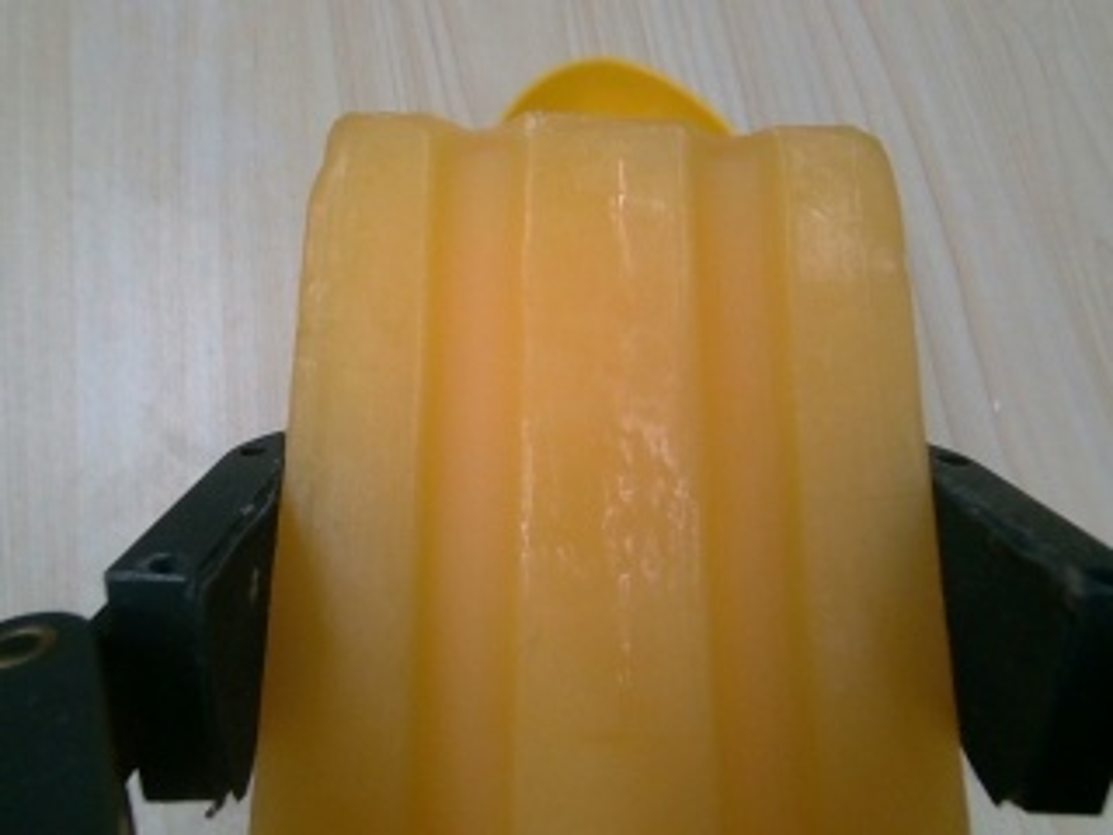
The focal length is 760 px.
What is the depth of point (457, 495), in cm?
7.7
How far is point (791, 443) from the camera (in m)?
0.08
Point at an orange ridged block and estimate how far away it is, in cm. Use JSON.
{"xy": [610, 614], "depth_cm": 7.3}
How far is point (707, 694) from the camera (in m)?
0.07
